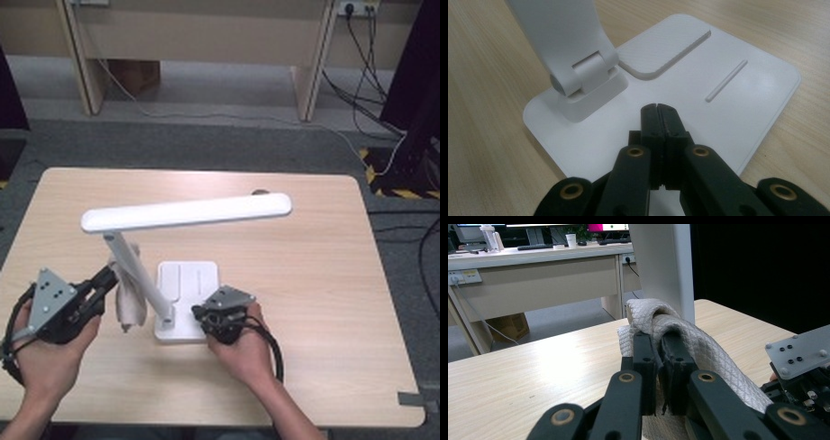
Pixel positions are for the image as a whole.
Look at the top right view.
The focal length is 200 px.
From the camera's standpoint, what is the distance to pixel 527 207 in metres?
0.105

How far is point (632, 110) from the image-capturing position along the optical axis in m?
0.122

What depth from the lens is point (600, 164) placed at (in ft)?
0.337

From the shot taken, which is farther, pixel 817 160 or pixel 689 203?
pixel 817 160

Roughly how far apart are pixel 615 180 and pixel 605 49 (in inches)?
3.01

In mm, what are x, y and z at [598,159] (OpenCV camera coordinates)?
(-22, 28, 104)

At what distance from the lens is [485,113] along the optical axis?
0.143m

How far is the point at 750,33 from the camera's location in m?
0.201

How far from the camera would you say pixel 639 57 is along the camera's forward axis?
14.6 cm

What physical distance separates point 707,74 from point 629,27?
11.1 cm

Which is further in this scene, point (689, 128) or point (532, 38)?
point (689, 128)

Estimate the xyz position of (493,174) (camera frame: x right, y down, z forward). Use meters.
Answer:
(-0.087, 0.040, 0.116)

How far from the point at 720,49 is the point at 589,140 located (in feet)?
0.403

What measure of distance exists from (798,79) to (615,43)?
154mm

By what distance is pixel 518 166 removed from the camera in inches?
4.67

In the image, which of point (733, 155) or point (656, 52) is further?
point (656, 52)

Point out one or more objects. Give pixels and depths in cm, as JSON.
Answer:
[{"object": "hinge block", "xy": [585, 85], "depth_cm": 10.7}, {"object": "white base plate", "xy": [736, 103], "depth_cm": 12.7}]

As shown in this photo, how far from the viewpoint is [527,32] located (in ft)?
0.283
